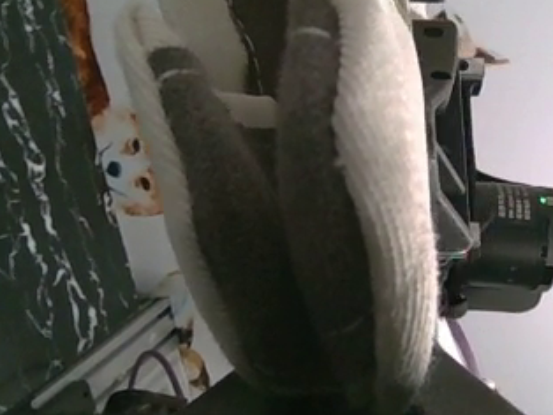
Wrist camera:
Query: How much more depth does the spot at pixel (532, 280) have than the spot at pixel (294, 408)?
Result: 10.1 in.
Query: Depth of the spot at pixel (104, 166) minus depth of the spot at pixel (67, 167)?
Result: 4.8 in.
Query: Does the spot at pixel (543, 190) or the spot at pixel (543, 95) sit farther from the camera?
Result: The spot at pixel (543, 95).
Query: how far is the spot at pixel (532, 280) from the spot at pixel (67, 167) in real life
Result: 21.0 in.
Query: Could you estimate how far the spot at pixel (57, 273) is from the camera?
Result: 27.5 in.
